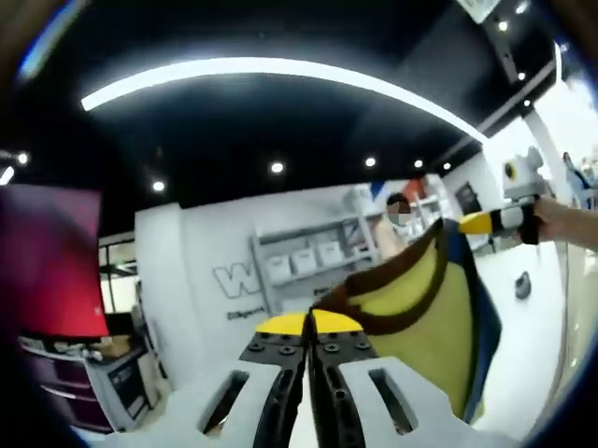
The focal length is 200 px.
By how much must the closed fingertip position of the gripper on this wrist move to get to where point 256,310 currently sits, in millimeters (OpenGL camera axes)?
(-640, -1138, -2390)

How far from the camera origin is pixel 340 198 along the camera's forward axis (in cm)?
359.4

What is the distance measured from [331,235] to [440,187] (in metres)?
3.202

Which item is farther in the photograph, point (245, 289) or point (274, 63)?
point (245, 289)

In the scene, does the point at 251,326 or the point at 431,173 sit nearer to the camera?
the point at 251,326

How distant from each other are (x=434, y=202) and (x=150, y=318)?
5262 mm

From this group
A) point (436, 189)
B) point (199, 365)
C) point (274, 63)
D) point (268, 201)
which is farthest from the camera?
point (436, 189)

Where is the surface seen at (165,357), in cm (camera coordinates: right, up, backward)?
(-172.1, -167.8, -161.0)

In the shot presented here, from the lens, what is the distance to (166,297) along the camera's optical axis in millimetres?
1928

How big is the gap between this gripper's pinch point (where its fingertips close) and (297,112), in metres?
2.513

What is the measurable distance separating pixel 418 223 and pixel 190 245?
12.587ft

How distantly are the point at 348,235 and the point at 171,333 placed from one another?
309.4cm

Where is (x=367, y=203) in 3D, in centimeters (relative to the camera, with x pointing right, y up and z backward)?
(101.9, 32.1, -301.8)

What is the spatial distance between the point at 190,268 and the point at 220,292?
54.5 centimetres

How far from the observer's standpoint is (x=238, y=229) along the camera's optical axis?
2.821 meters

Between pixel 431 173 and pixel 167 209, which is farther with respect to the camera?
pixel 431 173

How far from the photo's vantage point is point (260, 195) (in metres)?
3.109

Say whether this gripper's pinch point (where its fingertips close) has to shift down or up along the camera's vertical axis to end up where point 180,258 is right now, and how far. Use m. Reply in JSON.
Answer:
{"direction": "down", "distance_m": 0.381}

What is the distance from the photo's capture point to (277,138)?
2.442 meters

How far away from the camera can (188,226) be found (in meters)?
2.565

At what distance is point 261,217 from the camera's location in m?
2.990

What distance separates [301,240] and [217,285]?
1426 millimetres

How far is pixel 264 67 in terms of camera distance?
95.4 centimetres

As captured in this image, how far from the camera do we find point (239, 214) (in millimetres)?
2897

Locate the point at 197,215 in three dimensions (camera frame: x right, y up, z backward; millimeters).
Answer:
(-1568, 136, -2667)

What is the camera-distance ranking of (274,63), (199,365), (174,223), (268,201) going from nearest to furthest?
1. (274,63)
2. (199,365)
3. (174,223)
4. (268,201)

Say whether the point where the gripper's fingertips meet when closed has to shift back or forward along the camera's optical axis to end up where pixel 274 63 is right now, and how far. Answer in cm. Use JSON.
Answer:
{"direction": "forward", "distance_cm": 82.5}
